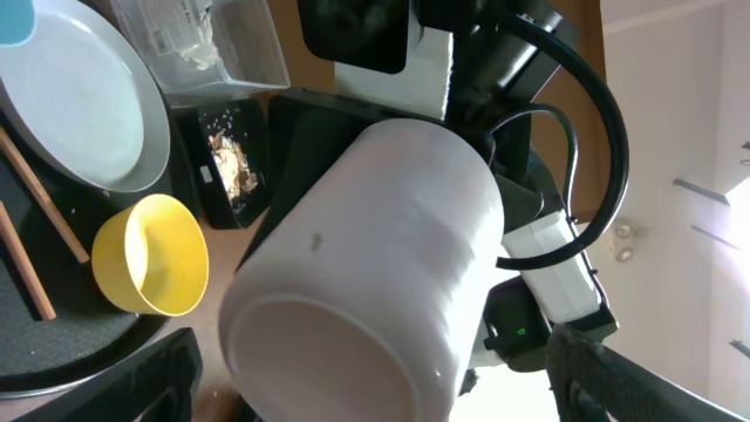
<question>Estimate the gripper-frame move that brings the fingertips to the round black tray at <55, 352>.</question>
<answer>In the gripper's frame, the offset from the fingertips to the round black tray at <55, 352> is 24 cm to the left, 15 cm down and 14 cm forward.</answer>
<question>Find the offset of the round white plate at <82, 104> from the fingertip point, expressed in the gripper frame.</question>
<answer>The move is 28 cm to the left, 1 cm up and 30 cm forward.</answer>
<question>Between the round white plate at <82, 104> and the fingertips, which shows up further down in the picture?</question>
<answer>In the picture, the fingertips appear further down.</answer>
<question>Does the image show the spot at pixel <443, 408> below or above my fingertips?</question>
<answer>In the image, the spot at pixel <443, 408> is below the fingertips.</answer>
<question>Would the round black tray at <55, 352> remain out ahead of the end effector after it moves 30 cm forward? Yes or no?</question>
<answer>No.</answer>
